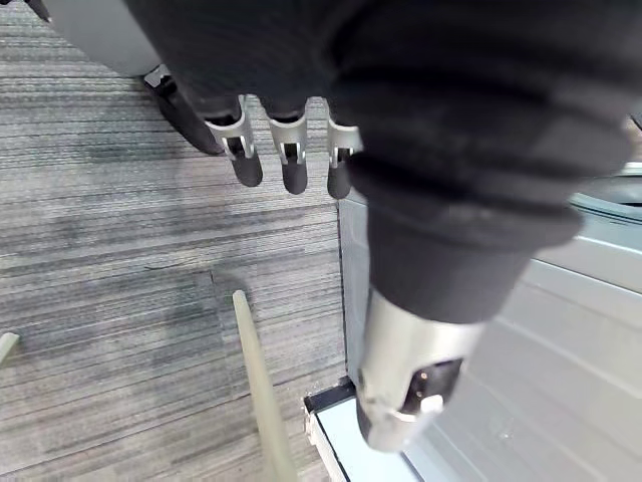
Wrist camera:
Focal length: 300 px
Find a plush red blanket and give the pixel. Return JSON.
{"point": null}
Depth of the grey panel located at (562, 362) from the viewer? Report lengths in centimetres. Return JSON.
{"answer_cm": 23.2}
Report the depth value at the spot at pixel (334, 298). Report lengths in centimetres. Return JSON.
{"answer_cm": 67.6}
